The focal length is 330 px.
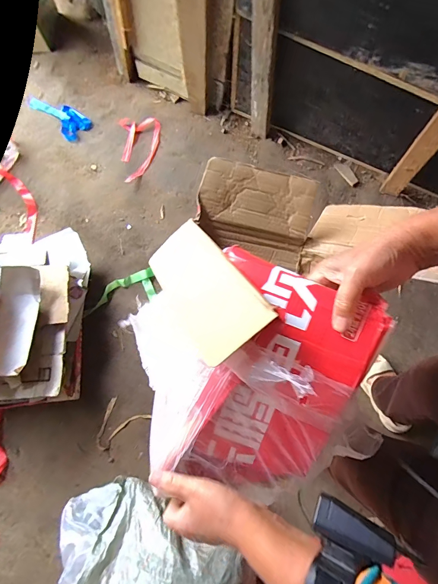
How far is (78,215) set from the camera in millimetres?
1259

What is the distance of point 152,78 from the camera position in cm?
136.2

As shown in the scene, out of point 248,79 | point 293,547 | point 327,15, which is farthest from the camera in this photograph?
point 248,79

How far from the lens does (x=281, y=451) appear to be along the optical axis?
386 millimetres

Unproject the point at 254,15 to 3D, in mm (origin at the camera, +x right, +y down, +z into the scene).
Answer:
(97, -747, 900)

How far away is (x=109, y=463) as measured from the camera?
3.443 feet

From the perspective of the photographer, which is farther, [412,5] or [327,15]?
[327,15]

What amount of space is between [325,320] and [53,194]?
1269 millimetres

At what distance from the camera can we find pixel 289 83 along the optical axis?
1.10 m

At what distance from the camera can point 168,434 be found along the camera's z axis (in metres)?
0.39

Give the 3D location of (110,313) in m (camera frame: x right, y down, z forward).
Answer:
(-0.384, 0.075, 1.181)

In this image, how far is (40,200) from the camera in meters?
1.28

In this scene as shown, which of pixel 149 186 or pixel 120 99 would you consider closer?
pixel 149 186

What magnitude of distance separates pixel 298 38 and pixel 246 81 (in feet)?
0.85

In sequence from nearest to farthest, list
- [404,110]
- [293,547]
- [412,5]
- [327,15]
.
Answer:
[293,547] → [412,5] → [327,15] → [404,110]

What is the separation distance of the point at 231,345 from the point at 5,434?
3.493 feet

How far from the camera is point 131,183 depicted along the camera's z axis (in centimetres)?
125.9

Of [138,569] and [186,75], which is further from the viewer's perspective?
[186,75]

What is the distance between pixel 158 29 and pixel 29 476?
60.12 inches

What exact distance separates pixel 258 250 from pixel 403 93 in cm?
77.7

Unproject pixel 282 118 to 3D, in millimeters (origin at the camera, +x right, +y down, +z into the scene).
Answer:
(238, -650, 1251)

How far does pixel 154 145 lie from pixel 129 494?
1217 mm

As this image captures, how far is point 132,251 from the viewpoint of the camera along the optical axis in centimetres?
123.0
